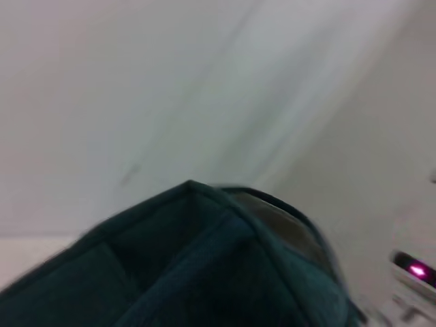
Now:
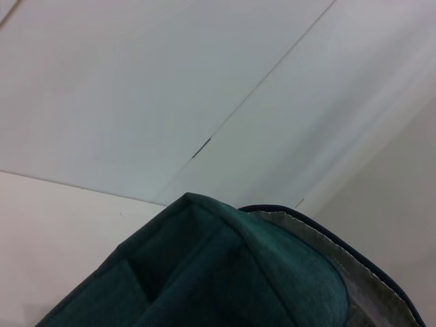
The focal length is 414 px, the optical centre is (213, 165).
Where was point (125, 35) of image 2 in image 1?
[27, 88]
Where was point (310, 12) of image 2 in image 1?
[220, 34]
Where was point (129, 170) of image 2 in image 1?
[57, 210]
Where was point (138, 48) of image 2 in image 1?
[45, 97]
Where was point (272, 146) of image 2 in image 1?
[205, 158]
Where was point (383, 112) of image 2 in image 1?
[309, 106]
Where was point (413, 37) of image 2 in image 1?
[326, 36]
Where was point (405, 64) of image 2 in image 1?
[322, 61]
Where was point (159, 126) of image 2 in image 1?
[83, 163]
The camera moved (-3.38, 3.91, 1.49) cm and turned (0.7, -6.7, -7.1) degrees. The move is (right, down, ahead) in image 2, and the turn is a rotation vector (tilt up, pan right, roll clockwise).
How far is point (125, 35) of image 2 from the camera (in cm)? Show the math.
In image 1: (27, 88)
Lens distortion: small
Without the rotation = (27, 88) rotated by (-0.7, 6.7, 7.1) degrees = (93, 78)
Shift in y = 78 - 35 = 43 px
Pixels from centre = 78 - 165 = -87 px
Depth = (focal length * move down - pixels from centre * move ahead) / shift = (414 * 3.91 - (-87) * 1.49) / 43 = (1618.74 - (-129.63)) / 43 = 1748.37 / 43 = 40.7 cm
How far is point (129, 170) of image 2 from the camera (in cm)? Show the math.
In image 1: (57, 210)
Lens distortion: small
Without the rotation = (57, 210) rotated by (-0.7, 6.7, 7.1) degrees = (105, 197)
Shift in y = 197 - 170 = 27 px
Pixels from centre = 197 - 165 = 32 px
Depth = (focal length * move down - pixels from centre * move ahead) / shift = (414 * 3.91 - 32 * 1.49) / 27 = (1618.74 - 47.68) / 27 = 1571.06 / 27 = 58.2 cm
